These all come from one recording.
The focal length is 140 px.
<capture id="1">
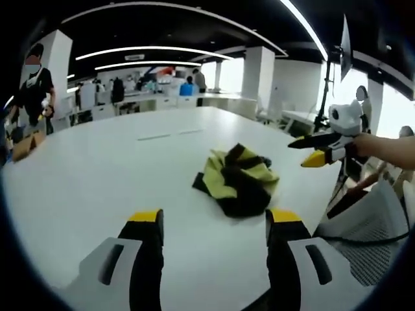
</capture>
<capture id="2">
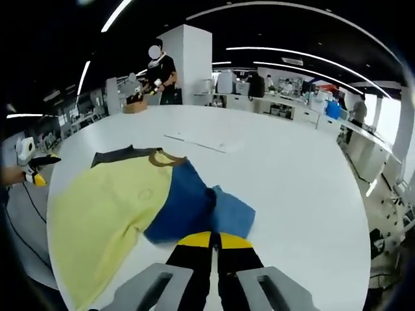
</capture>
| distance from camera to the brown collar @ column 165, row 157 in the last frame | 0.375m |
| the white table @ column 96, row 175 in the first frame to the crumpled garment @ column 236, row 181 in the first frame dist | 0.349m |
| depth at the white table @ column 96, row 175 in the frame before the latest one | 0.263m |
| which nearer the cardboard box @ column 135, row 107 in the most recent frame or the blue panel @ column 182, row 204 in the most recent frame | the blue panel |
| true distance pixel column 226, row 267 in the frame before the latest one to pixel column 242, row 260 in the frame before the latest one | 0.026m |
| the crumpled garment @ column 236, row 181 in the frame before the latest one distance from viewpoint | 0.234m |
